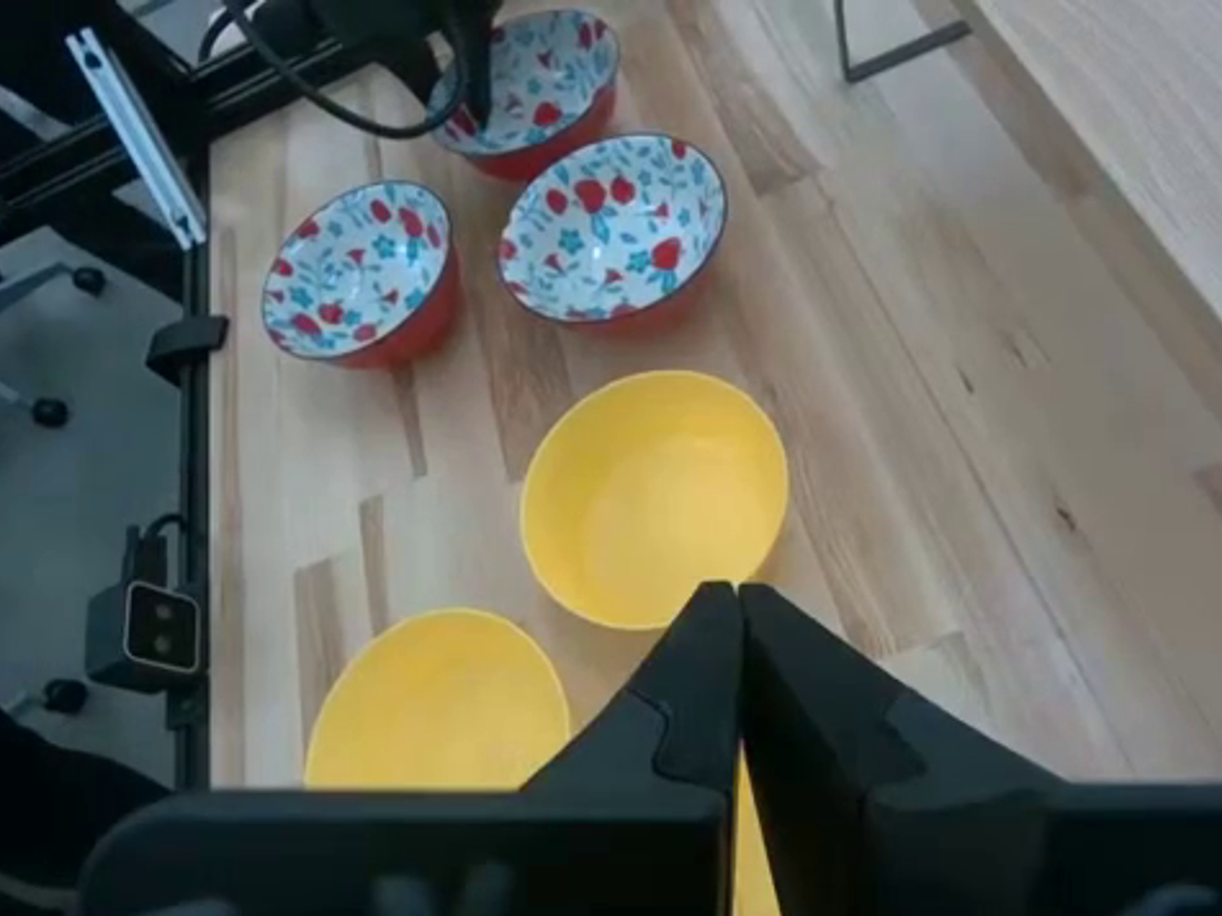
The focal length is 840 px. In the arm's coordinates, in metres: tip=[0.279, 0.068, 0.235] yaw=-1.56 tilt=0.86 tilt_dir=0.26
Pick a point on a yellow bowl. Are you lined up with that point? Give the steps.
Yellow bowl: pixel (654, 503)
Going straight down, the gripper lands at: (856, 793)
Gap right in the image: about -0.081 m
Gap up in the image: about 0.134 m
Image right, in the arm's axes = (cos(yaw), sin(yaw)) = (cos(-1.56), sin(-1.56)) = (0.011, -1.000)
Image up, in the arm's axes = (-sin(yaw), cos(yaw)) = (1.000, 0.011)
Move = gap right * image right + gap up * image up = -0.081 * (0.011, -1.000) + 0.134 * (1.000, 0.011) = (0.133, 0.082) m
Goal = tip + move = (0.279, 0.068) + (0.133, 0.082) = (0.412, 0.150) m
Length of the move = sqrt(0.133^2 + 0.082^2) = 0.156 m
Lined up (within 0.02 m)? 0.156 >= 0.02, so no
